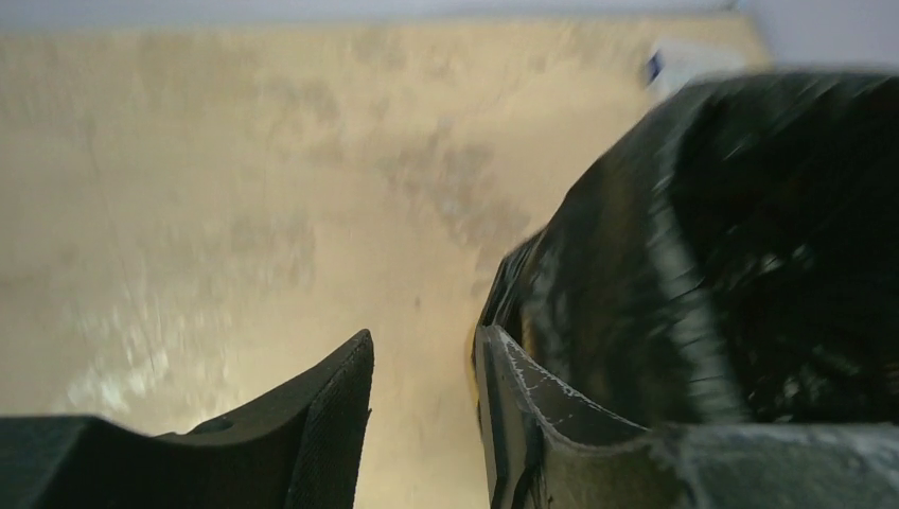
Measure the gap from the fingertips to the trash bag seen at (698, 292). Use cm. ~8.0 cm
